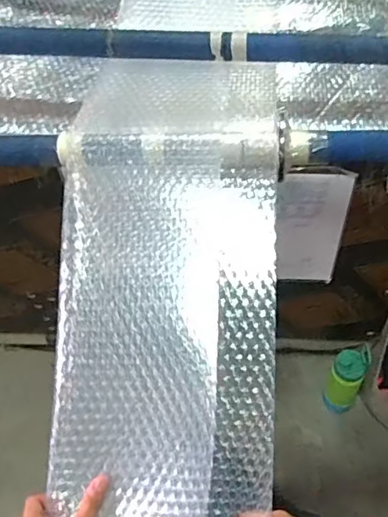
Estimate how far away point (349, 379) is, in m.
1.174
